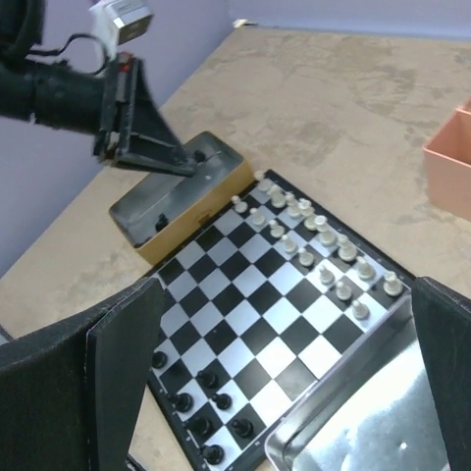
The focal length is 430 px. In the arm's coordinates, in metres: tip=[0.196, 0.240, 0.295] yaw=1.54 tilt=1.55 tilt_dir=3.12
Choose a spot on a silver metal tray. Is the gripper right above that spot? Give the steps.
Silver metal tray: at (359, 426)
Where the gripper would land: (394, 449)
Error right in the picture ≈ -0.029 m
Error up in the picture ≈ 0.021 m
Picture right, in the arm's axes = (cos(yaw), sin(yaw)) = (cos(1.54), sin(1.54)) = (0.031, 1.000)
Picture up, in the arm's axes = (-sin(yaw), cos(yaw)) = (-1.000, 0.031)
Move = error right × picture right + error up × picture up = -0.029 × (0.031, 1.000) + 0.021 × (-1.000, 0.031) = (-0.022, -0.028) m
New position = tip + move = (0.196, 0.240) + (-0.022, -0.028) = (0.174, 0.212) m
Length of the move = √((-0.022)² + (-0.028)²) = 0.036 m
Lined up (within 0.02 m)? 0.036 ≥ 0.02, so no
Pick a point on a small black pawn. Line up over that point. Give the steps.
Small black pawn: at (211, 450)
Where the gripper would land: (394, 449)
Error right in the picture ≈ -0.163 m
Error up in the picture ≈ 0.004 m
Picture right, in the arm's axes = (cos(yaw), sin(yaw)) = (cos(1.54), sin(1.54)) = (0.031, 1.000)
Picture up, in the arm's axes = (-sin(yaw), cos(yaw)) = (-1.000, 0.031)
Move = error right × picture right + error up × picture up = -0.163 × (0.031, 1.000) + 0.004 × (-1.000, 0.031) = (-0.009, -0.163) m
New position = tip + move = (0.196, 0.240) + (-0.009, -0.163) = (0.187, 0.077) m
Length of the move = √((-0.009)² + (-0.163)²) = 0.163 m
Lined up already (within 0.02 m)? 0.163 ≥ 0.02, so no
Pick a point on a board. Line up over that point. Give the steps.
Board: at (260, 328)
Where the gripper would land: (394, 449)
Error right in the picture ≈ -0.122 m
Error up in the picture ≈ 0.123 m
Picture right, in the arm's axes = (cos(yaw), sin(yaw)) = (cos(1.54), sin(1.54)) = (0.031, 1.000)
Picture up, in the arm's axes = (-sin(yaw), cos(yaw)) = (-1.000, 0.031)
Move = error right × picture right + error up × picture up = -0.122 × (0.031, 1.000) + 0.123 × (-1.000, 0.031) = (-0.127, -0.118) m
New position = tip + move = (0.196, 0.240) + (-0.127, -0.118) = (0.069, 0.122) m
Length of the move = √((-0.127)² + (-0.118)²) = 0.173 m
Lined up already (within 0.02 m)? 0.173 ≥ 0.02, so no
